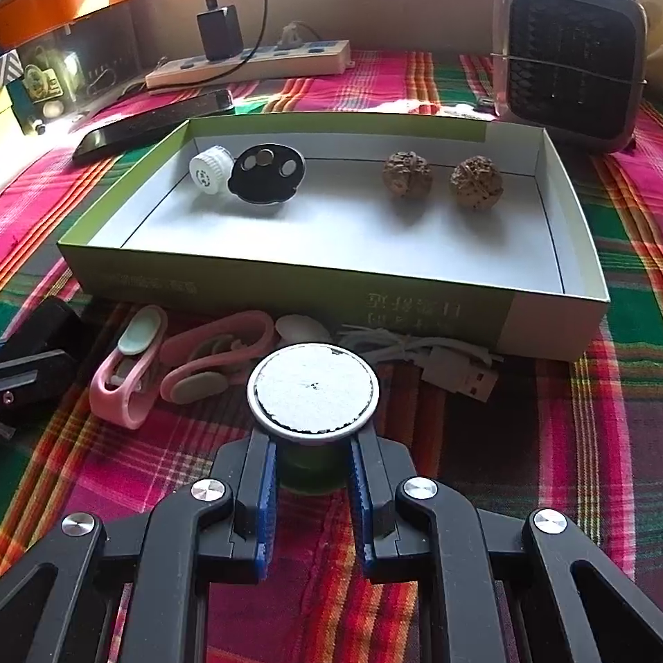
**To guide a person at the camera from the white round lid to the white cap at pixel x=210, y=170, do I say go right or left?**
left

**After exchanging the two side halves of this picture, would the right half contain the white cap at pixel x=210, y=170?**
yes

**Suppose a leash fixed at the camera lets a toy go as far as the white cap at pixel x=210, y=170 at most. Could the toy get to the white round lid?**
yes

